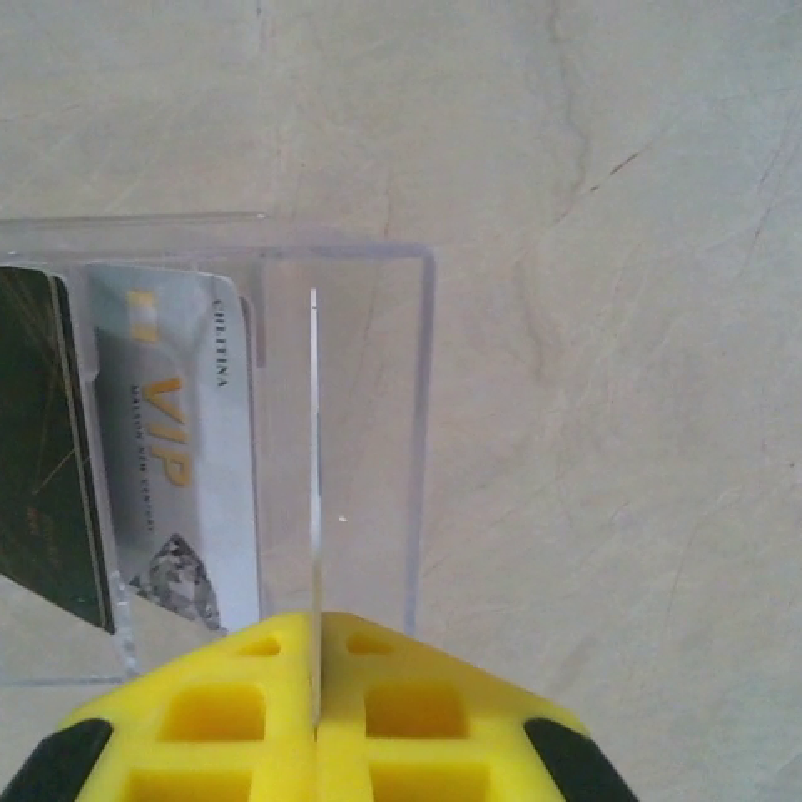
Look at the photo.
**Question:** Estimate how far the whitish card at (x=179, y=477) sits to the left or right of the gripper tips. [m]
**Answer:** 0.031 left

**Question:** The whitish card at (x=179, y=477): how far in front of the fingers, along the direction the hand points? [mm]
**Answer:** 60

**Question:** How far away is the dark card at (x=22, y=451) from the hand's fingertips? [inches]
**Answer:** 3.4

